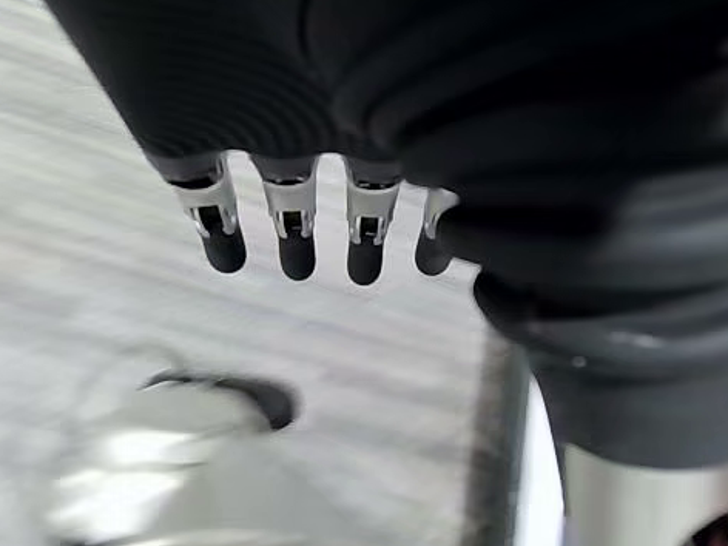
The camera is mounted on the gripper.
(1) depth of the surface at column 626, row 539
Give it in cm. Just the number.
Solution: 6.4
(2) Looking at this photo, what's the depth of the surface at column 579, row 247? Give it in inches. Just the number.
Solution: 2.2
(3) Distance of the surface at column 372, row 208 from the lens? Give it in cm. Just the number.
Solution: 15.2
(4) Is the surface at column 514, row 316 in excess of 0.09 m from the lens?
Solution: Nope.
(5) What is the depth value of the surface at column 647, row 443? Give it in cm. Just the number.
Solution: 6.0
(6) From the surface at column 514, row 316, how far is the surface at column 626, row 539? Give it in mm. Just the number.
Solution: 35
